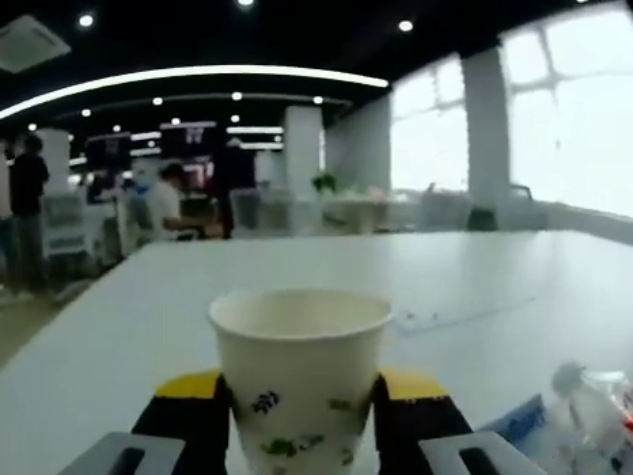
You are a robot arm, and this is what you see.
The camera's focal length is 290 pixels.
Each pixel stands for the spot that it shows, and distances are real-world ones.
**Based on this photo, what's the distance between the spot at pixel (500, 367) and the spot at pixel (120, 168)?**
3.25 m

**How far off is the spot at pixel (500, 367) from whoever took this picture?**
0.21 m

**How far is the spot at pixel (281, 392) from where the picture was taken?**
0.07 m

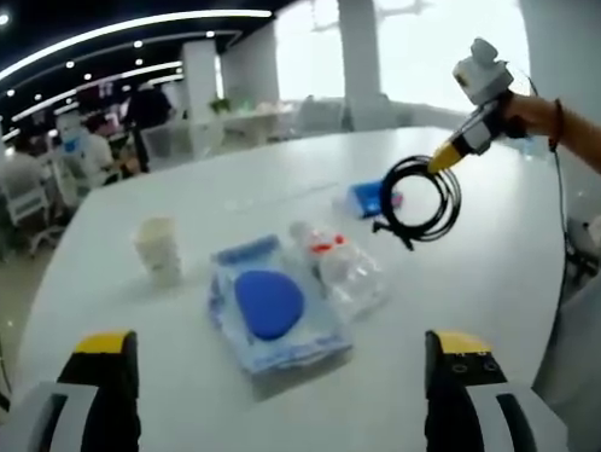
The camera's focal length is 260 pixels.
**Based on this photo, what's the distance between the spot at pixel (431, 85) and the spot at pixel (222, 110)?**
2.68 m

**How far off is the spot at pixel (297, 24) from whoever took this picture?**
3.21 m

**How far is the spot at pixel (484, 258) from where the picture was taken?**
0.34 m

